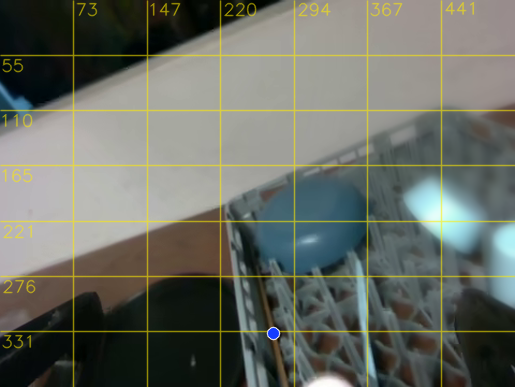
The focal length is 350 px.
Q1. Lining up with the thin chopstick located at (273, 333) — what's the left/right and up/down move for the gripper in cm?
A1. 1.1 left and 32.1 down

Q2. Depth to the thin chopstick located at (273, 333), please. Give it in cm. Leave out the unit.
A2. 49.9

